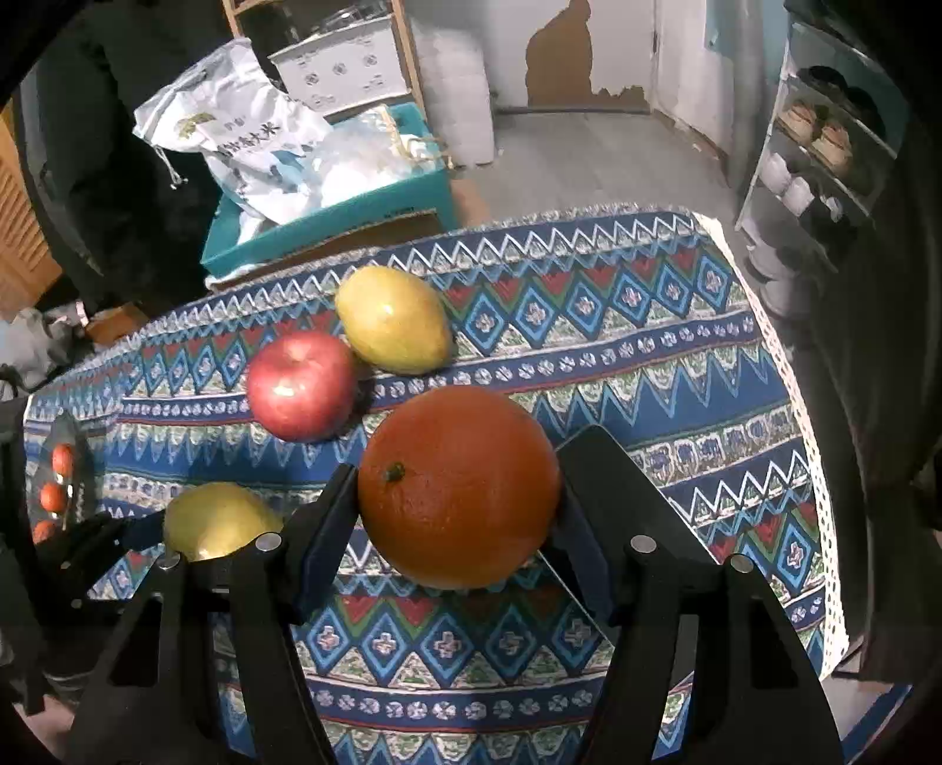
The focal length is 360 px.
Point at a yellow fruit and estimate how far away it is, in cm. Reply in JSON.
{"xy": [394, 319], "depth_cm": 20.7}
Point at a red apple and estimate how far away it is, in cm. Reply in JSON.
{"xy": [302, 378], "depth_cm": 19.1}
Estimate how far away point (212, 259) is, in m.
0.383
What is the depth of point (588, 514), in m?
0.084
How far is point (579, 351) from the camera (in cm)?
23.5
